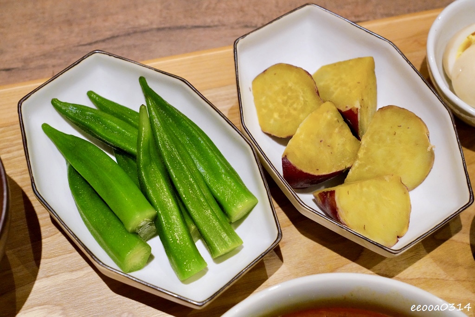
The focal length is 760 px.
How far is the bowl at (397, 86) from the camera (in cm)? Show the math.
Opposite edges: (272, 20), (431, 234)
Real span ≈ 15.8 cm
Span in pixels = √((431 - 272)² + (234 - 20)²) = 267 px
Distance from the camera = focal length · real span / span in pixels = 760 · 15.8 / 267 = 45.0 cm
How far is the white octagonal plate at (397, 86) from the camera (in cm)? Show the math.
Opposite edges: (270, 22), (429, 235)
Real span ≈ 15.7 cm
Span in pixels = √((429 - 270)² + (235 - 22)²) = 266 px
Distance from the camera = focal length · real span / span in pixels = 760 · 15.7 / 266 = 44.9 cm
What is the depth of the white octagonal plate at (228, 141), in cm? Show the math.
Opposite edges: (60, 71), (240, 278)
Real span ≈ 15.5 cm
Span in pixels = √((240 - 60)² + (278 - 71)²) = 274 px
Distance from the camera = focal length · real span / span in pixels = 760 · 15.5 / 274 = 43.0 cm
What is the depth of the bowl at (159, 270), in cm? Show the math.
Opposite edges: (59, 73), (237, 280)
Real span ≈ 15.5 cm
Span in pixels = √((237 - 59)² + (280 - 73)²) = 273 px
Distance from the camera = focal length · real span / span in pixels = 760 · 15.5 / 273 = 43.2 cm
